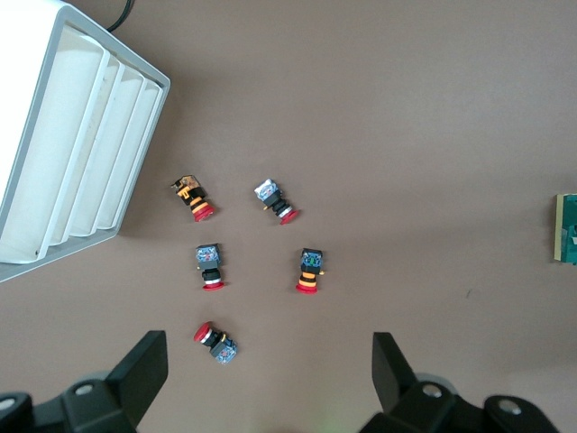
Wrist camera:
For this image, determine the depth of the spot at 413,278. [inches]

From the viewpoint of this photo, the spot at 413,278 is 25.2 in away.

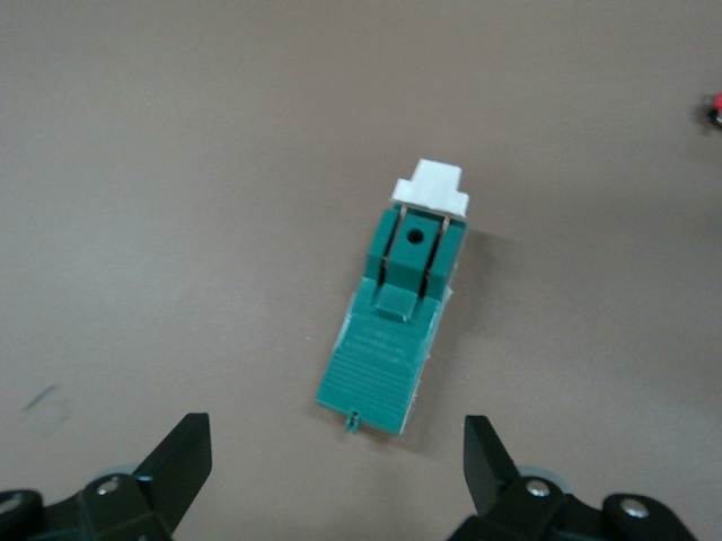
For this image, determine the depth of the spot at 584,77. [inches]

From the viewpoint of this photo, the spot at 584,77 is 12.1 in away.

